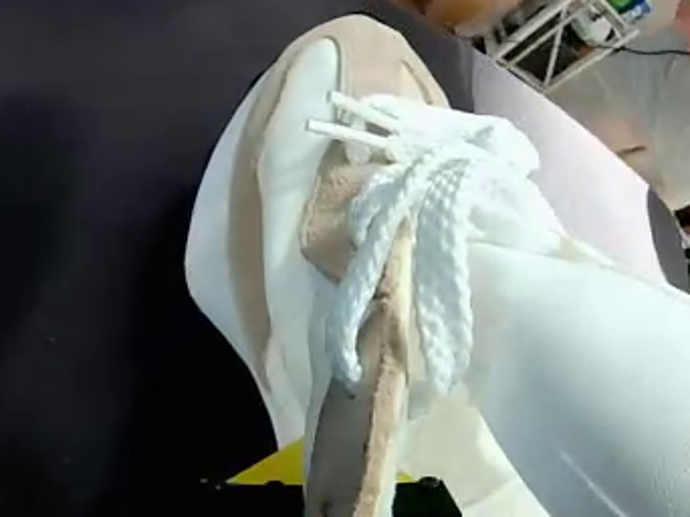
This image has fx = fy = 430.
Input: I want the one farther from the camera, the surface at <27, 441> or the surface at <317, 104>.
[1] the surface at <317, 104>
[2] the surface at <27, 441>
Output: [2] the surface at <27, 441>
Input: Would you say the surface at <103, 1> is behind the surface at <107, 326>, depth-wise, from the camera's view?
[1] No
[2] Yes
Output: [2] Yes
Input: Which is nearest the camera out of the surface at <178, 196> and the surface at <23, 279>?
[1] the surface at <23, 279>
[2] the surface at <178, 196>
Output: [1] the surface at <23, 279>
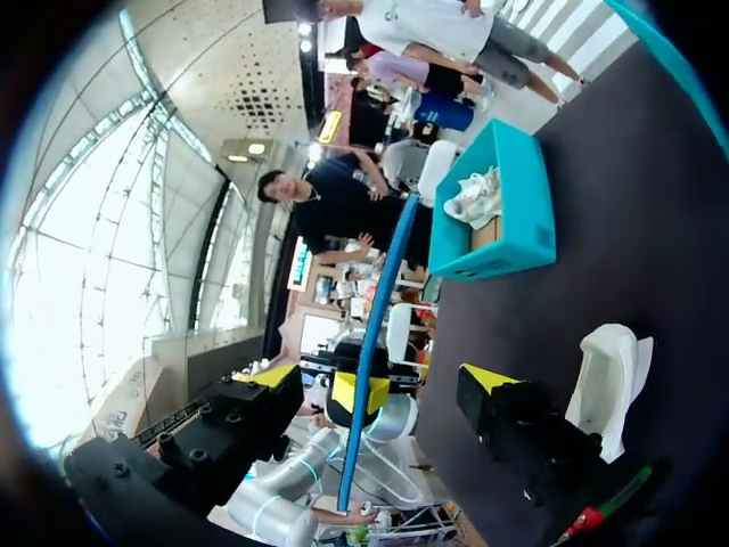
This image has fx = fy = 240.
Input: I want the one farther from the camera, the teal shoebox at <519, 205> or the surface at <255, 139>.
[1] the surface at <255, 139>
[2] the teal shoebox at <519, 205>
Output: [1] the surface at <255, 139>
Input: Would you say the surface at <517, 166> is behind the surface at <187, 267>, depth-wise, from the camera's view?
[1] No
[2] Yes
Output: [1] No
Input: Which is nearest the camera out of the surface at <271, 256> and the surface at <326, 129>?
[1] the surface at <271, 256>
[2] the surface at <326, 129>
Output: [2] the surface at <326, 129>
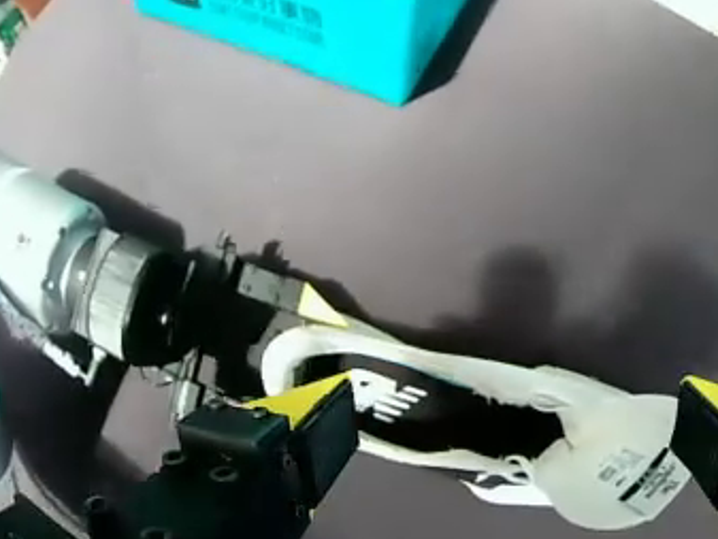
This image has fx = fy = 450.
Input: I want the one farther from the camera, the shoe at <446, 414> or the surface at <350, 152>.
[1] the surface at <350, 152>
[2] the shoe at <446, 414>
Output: [1] the surface at <350, 152>
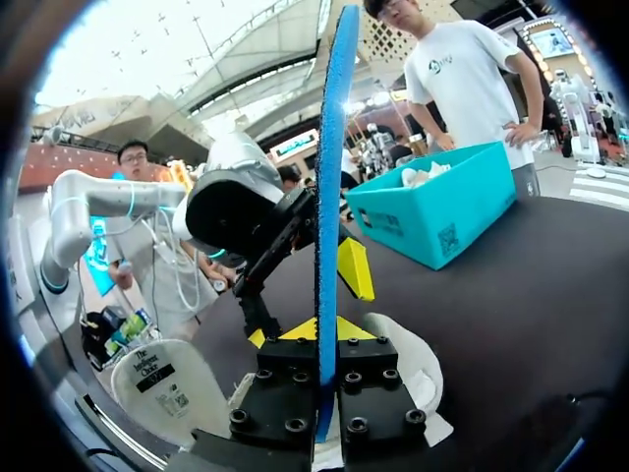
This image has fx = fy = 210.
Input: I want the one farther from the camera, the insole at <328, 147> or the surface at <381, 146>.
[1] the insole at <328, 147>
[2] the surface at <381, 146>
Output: [2] the surface at <381, 146>
